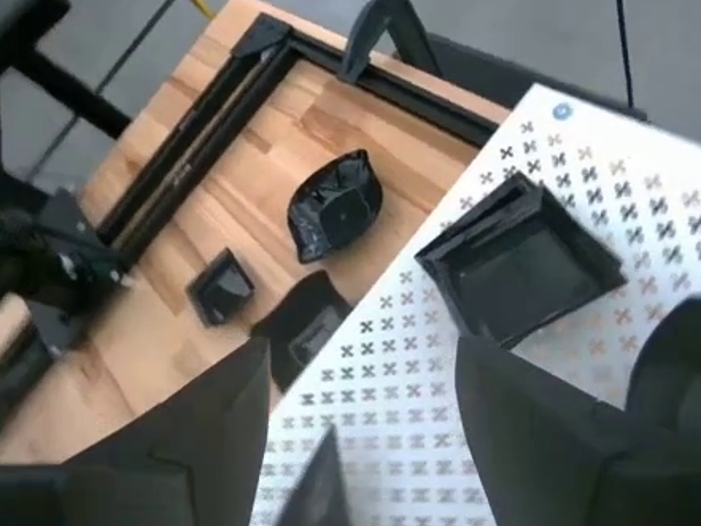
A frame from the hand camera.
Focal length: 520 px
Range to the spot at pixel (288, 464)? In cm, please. about 25.6cm
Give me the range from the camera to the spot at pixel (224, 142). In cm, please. about 55.9cm
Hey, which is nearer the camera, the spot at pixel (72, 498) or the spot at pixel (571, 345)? the spot at pixel (72, 498)
